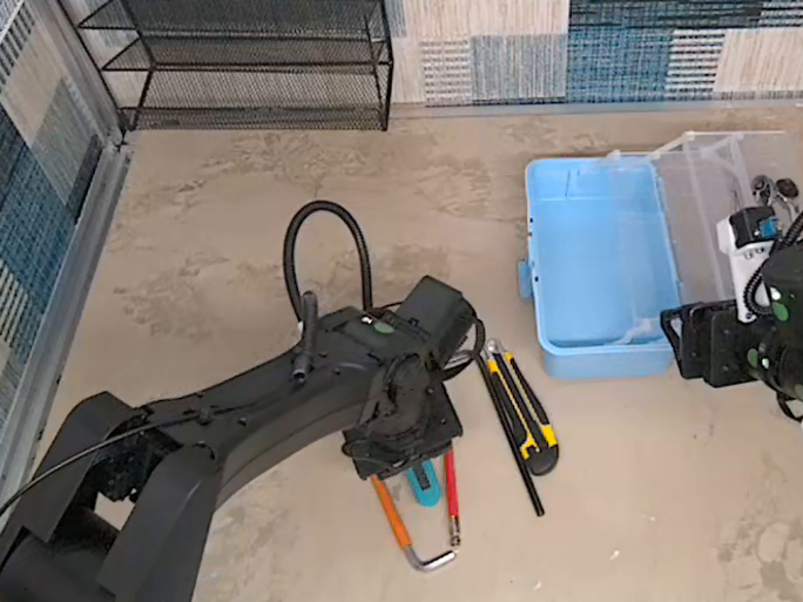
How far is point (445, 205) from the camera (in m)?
1.130
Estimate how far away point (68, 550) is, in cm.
46.6
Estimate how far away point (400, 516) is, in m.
0.875
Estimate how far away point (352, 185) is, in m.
1.164
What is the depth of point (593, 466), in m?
0.908
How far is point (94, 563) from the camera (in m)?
0.461
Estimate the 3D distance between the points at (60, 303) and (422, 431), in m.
0.577
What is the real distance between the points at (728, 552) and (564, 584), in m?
0.161
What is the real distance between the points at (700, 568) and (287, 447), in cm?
47.4
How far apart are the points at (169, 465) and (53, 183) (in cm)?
78.5
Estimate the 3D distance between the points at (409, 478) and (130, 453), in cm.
41.6
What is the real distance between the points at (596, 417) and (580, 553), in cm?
14.6
